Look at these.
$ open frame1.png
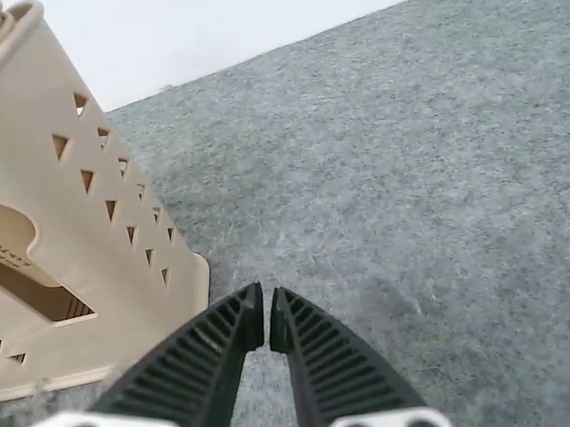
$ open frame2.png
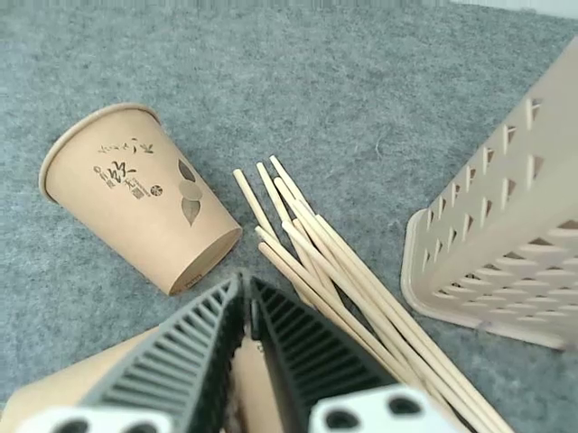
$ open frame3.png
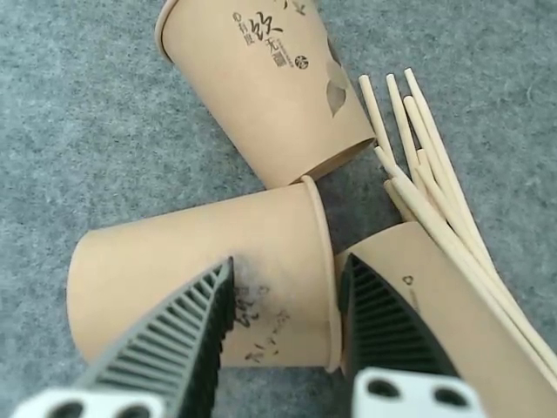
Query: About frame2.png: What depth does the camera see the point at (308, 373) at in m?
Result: 0.087
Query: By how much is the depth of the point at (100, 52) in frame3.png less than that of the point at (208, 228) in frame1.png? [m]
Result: 0.064
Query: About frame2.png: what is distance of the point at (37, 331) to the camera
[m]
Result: 0.226
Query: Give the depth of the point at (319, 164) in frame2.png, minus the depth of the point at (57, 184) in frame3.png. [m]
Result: 0.087
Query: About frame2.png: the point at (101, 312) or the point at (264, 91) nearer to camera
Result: point at (101, 312)
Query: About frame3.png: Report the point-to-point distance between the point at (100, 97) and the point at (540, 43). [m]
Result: 0.252
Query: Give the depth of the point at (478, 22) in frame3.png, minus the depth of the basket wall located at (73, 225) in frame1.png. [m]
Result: 0.087
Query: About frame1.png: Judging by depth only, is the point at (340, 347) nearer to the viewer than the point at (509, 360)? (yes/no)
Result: yes
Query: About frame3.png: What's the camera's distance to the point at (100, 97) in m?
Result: 0.198
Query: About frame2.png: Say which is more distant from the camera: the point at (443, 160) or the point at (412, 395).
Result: point at (443, 160)
